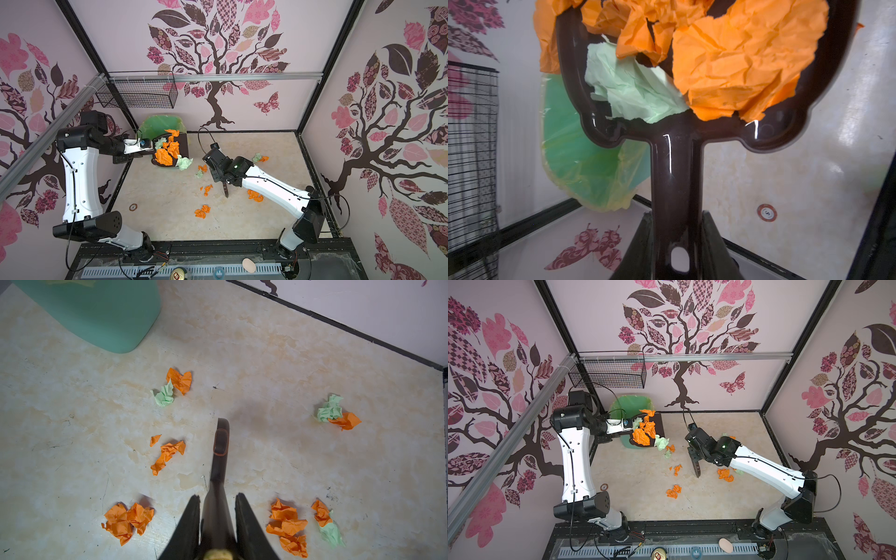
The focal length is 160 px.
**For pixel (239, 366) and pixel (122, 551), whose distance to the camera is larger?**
pixel (239, 366)

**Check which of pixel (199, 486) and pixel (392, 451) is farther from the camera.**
pixel (392, 451)

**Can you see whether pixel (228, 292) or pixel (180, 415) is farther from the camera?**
pixel (228, 292)

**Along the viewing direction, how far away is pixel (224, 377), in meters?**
0.367 m

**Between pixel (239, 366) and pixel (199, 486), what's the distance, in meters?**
0.262 m

